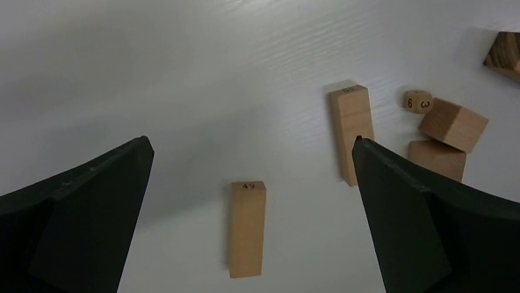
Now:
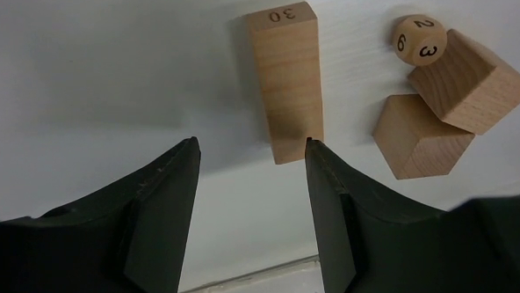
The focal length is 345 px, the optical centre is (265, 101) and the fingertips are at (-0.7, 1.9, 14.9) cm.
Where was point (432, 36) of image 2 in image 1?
[425, 96]
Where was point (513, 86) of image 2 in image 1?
[475, 118]
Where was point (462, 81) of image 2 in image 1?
[447, 118]
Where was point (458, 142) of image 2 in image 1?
[458, 158]
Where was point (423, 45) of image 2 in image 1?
[421, 101]
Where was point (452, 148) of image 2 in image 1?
[456, 162]
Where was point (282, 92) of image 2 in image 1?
[354, 130]
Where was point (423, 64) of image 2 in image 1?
[424, 113]
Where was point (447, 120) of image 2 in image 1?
[446, 141]
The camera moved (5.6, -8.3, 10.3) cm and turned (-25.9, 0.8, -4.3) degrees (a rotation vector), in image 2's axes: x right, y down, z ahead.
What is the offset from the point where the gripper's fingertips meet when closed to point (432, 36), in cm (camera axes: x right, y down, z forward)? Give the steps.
Match in image 1: (425, 96)
Lens distortion: small
Corrected for the turn = (425, 96) rotated by (25.9, -0.8, 4.3) degrees = (442, -58)
Disparity in y = -58 − 36 = -94 px
Pixels from centre = -58 − 101 = -159 px
Depth = (focal length × move down − pixels from centre × move ahead) ÷ disparity = (345 × (-8.3) − (-159) × 10.3) ÷ (-94) = (-2863.5 − (-1637.7)) ÷ (-94) = -1225.8 ÷ (-94) = 13.0 cm
Right of the camera = (x − centre x) × depth ÷ focal length = (432 − 265) × 13.0 ÷ 345 = 6.3 cm
Down from the camera = (y − centre y) × depth ÷ focal length = (36 − 101) × 13.0 ÷ 345 = -2.4 cm
Offset = (right, down, depth) − fingertips = (6.3, -2.4, 13.0) − (-0.7, 1.9, 14.9) = (7.0, -4.3, -1.9) cm
If I closed now, would that point be between the fingertips? no
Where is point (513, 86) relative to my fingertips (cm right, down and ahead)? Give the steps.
Match in image 1: (475, 118)
Lens distortion: small
Corrected for the turn = (475, 118) rotated by (25.9, -0.8, 4.3) degrees = (488, -28)
Disparity in y = -28 − 86 = -114 px
Pixels from centre = -28 − 101 = -129 px
Depth = (focal length × move down − pixels from centre × move ahead) ÷ disparity = (345 × (-8.3) − (-129) × 10.3) ÷ (-114) = (-2863.5 − (-1328.7)) ÷ (-114) = -1534.8 ÷ (-114) = 13.5 cm
Right of the camera = (x − centre x) × depth ÷ focal length = (513 − 265) × 13.5 ÷ 345 = 9.7 cm
Down from the camera = (y − centre y) × depth ÷ focal length = (86 − 101) × 13.5 ÷ 345 = -0.6 cm
Offset = (right, down, depth) − fingertips = (9.7, -0.6, 13.5) − (-0.7, 1.9, 14.9) = (10.4, -2.5, -1.4) cm
If I closed now, would that point be between the fingertips? no
